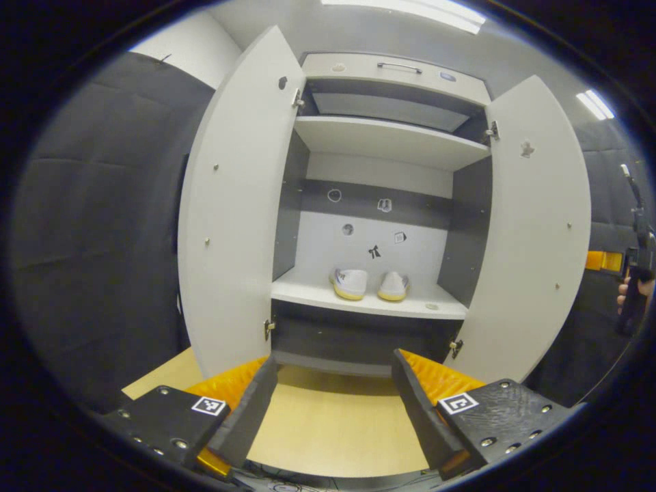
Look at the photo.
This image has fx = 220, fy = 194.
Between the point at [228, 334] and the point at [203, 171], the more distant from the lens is the point at [228, 334].
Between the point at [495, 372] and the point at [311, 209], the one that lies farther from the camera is the point at [311, 209].
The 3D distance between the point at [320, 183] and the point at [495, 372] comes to 795 millimetres.
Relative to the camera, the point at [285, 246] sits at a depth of 643 millimetres.
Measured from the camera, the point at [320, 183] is 734 millimetres away.
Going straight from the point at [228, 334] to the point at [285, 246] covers 366 millimetres.
